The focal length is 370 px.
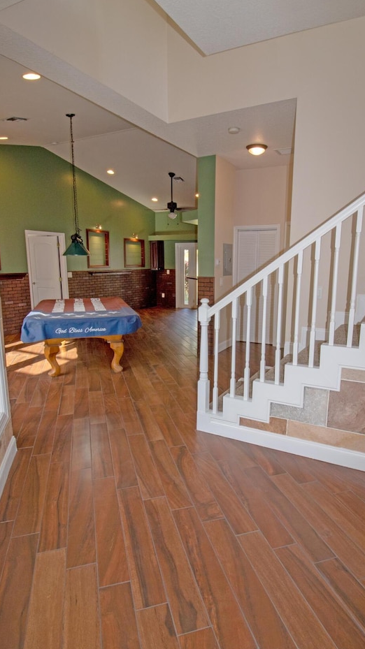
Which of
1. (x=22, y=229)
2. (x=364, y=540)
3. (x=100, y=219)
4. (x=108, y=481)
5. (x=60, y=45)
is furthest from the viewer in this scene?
(x=100, y=219)

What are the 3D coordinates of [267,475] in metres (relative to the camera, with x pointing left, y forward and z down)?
(-0.56, 2.43, 1.00)

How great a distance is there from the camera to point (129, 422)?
10.8 feet

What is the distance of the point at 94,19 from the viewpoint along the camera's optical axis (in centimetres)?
326

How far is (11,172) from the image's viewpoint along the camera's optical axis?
6.99 meters

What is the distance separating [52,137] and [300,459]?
650 centimetres

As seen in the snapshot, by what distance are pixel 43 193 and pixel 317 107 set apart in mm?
5806

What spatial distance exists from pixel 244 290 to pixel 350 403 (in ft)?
3.48

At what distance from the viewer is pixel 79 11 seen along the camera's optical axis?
3.11 meters

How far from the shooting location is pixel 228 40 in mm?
2991

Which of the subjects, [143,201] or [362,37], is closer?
[362,37]

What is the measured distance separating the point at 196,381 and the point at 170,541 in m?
2.55

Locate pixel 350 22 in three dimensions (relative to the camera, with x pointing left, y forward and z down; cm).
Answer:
(-142, 319, -254)

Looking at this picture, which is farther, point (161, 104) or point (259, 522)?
point (161, 104)

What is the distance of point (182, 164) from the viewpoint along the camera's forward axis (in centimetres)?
738

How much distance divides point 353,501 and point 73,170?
316 inches

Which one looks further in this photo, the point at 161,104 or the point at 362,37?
the point at 161,104

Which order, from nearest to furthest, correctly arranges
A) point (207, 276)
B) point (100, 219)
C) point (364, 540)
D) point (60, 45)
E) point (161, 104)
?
point (364, 540), point (60, 45), point (161, 104), point (207, 276), point (100, 219)

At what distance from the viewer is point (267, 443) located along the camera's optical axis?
9.09 ft

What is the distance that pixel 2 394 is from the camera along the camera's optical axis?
2.48 m

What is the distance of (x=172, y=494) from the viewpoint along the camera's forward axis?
2.26 m

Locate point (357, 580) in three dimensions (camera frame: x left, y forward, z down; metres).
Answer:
(-0.78, 1.61, 1.14)

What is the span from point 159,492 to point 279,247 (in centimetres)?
443
